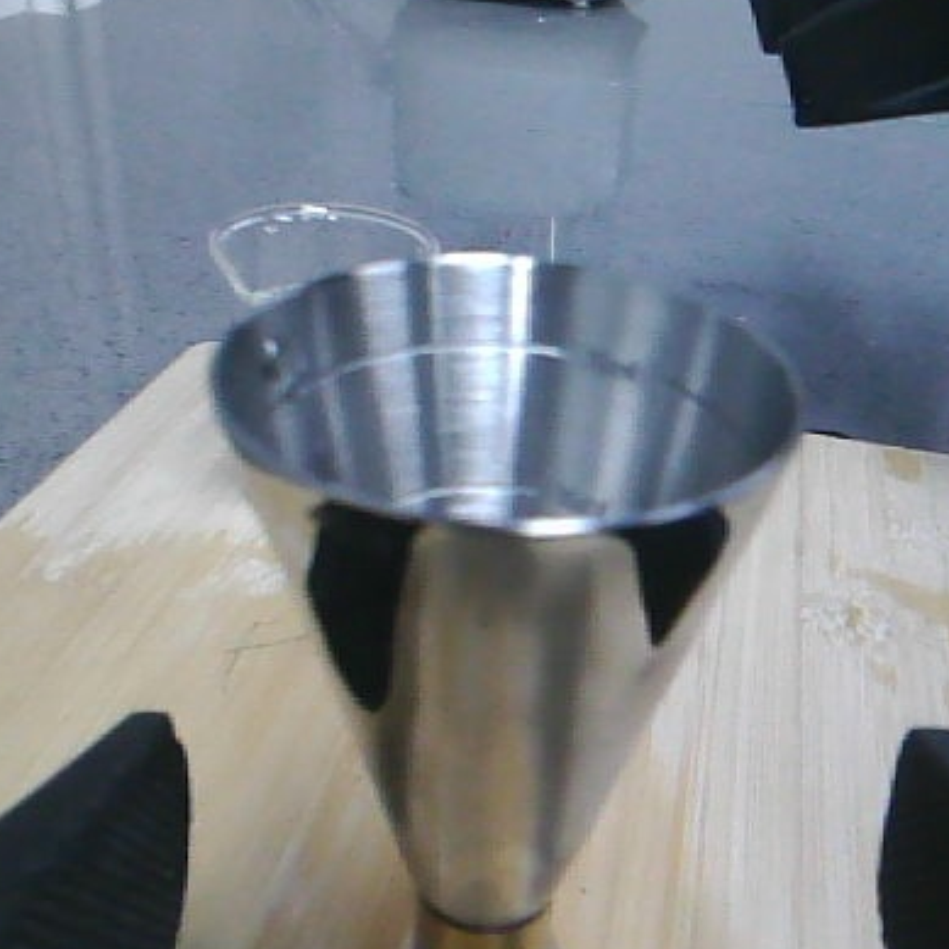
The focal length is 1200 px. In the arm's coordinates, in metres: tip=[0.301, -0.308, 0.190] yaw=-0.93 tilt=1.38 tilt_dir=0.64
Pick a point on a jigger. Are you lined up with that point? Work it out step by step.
Jigger: pixel (515, 459)
Spot straight below the gripper: (538, 921)
Gap right in the picture: about -0.003 m
Gap up in the picture: about 0.017 m
Picture right, in the arm's axes = (cos(yaw), sin(yaw)) = (cos(-0.93), sin(-0.93)) = (0.598, -0.802)
Picture up, in the arm's axes = (-sin(yaw), cos(yaw)) = (0.802, 0.598)
Move = gap right * picture right + gap up * picture up = -0.003 * (0.598, -0.802) + 0.017 * (0.802, 0.598) = (0.012, 0.013) m
Goal = tip + move = (0.301, -0.308) + (0.012, 0.013) = (0.313, -0.295) m
Distance to move = sqrt(0.012^2 + 0.013^2) = 0.018 m
Lined up (within 0.02 m)? 0.018 < 0.02, so yes
